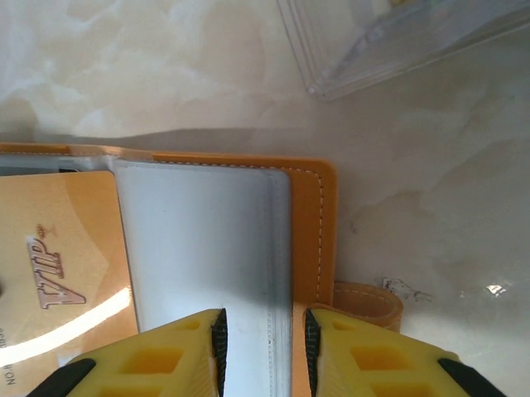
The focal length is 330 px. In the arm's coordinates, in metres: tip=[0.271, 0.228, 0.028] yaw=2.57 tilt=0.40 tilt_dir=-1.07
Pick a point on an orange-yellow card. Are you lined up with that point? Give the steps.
Orange-yellow card: pixel (67, 306)
Going straight down, the gripper lands at: (276, 308)
Offset right in the image ~ -0.082 m
Offset up in the image ~ -0.013 m
Image right, in the arm's axes = (cos(yaw), sin(yaw)) = (cos(2.57), sin(2.57)) = (-0.841, 0.541)
Image up, in the arm's axes = (-sin(yaw), cos(yaw)) = (-0.541, -0.841)
Move = offset right * image right + offset up * image up = -0.082 * (-0.841, 0.541) + (-0.013) * (-0.541, -0.841) = (0.076, -0.033) m
Goal = tip + move = (0.271, 0.228) + (0.076, -0.033) = (0.347, 0.195) m
Length of the move = sqrt(0.076**2 + (-0.033)**2) = 0.083 m
Lined up (within 0.02 m)? 0.083 >= 0.02, so no
